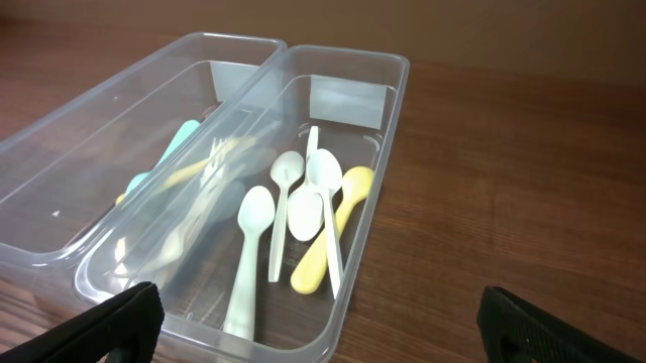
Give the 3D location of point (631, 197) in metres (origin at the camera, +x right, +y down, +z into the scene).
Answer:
(0.313, 0.017, 0.327)

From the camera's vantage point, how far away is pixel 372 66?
13.79 inches

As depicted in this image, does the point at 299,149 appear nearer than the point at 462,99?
Yes

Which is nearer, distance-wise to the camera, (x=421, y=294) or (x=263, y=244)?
(x=421, y=294)

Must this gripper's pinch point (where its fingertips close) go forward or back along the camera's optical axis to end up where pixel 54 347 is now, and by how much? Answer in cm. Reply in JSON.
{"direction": "back", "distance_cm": 3.6}

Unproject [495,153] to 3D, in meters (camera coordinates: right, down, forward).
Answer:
(0.203, -0.031, 0.378)

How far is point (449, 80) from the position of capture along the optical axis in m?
0.515

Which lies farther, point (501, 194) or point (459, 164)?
point (459, 164)

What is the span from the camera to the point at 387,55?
1.110 feet

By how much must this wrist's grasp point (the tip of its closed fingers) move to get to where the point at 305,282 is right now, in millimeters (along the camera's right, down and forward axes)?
(-11, 43, 154)

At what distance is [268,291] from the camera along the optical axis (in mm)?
253

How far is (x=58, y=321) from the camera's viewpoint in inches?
9.32

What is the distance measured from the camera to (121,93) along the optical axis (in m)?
0.325

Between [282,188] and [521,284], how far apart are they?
0.222m

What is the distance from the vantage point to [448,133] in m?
0.410

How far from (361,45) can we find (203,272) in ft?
1.571

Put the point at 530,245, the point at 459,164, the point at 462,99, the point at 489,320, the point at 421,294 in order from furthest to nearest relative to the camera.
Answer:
the point at 462,99 > the point at 459,164 > the point at 530,245 > the point at 421,294 > the point at 489,320

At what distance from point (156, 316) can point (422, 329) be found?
0.641 feet

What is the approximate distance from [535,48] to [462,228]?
382mm

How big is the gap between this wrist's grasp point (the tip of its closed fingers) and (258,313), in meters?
0.166

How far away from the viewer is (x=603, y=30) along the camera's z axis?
0.463 metres

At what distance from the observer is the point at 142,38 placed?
0.661 m

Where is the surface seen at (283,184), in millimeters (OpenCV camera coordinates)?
(-37, 4, 331)

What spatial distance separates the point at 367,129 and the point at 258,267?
0.216m

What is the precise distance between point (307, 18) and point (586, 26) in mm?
426

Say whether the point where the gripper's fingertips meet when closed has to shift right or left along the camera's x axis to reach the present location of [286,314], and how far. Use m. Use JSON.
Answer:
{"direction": "left", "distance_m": 0.025}

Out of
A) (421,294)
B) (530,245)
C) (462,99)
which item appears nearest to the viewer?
(421,294)
